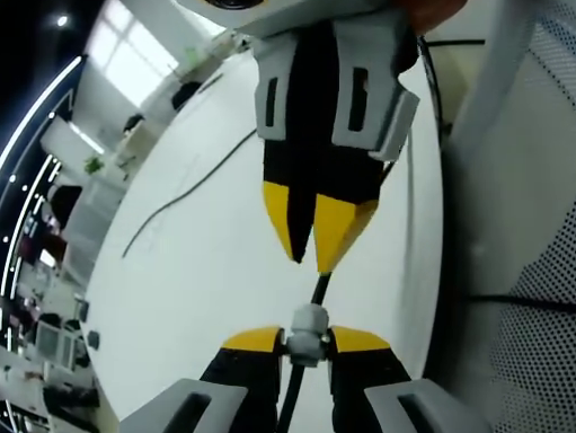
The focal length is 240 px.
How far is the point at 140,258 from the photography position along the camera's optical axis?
51.6 centimetres

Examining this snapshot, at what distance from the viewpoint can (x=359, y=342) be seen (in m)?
0.085

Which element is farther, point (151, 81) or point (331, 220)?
point (151, 81)

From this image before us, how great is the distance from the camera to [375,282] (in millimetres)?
212

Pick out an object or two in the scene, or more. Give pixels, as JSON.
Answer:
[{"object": "small grey-white cable gland", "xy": [308, 332]}, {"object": "thin black cable", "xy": [321, 286]}]

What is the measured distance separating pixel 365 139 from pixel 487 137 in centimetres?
18.6

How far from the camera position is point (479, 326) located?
12.8 centimetres

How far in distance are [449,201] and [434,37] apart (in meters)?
2.262

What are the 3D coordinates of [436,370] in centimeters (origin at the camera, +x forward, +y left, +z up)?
(14.2, -12.4, -13.1)

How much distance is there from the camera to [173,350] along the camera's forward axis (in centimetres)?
30.7

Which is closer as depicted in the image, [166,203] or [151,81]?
[166,203]

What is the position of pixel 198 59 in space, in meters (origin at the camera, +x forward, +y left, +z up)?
(2.232, 1.081, 1.846)

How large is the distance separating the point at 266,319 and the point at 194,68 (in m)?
2.890

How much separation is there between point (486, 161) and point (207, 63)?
2701 mm

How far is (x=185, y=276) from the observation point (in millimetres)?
373

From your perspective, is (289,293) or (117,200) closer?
(289,293)

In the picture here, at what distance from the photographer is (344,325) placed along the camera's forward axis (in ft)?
0.677

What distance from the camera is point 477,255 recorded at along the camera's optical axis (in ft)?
0.527
